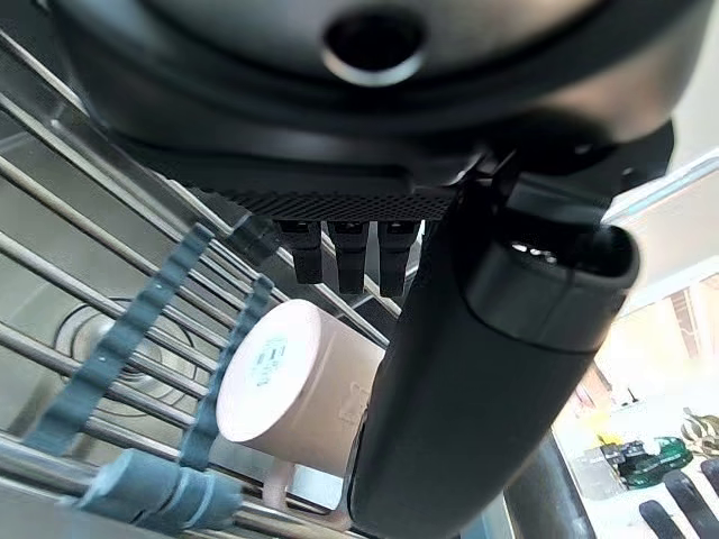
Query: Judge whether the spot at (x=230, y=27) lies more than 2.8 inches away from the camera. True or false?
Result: false
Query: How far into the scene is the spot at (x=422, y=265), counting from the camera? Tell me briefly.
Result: Approximately 2.6 inches.
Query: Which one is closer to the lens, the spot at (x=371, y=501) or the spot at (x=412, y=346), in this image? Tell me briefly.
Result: It looks like the spot at (x=412, y=346) is nearer.
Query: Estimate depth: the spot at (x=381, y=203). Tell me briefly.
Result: Maybe 3.1 inches.
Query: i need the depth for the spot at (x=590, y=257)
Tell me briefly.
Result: About 2.1 inches from the camera.
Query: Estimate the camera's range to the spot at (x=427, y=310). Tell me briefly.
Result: Estimated at 2.5 inches.
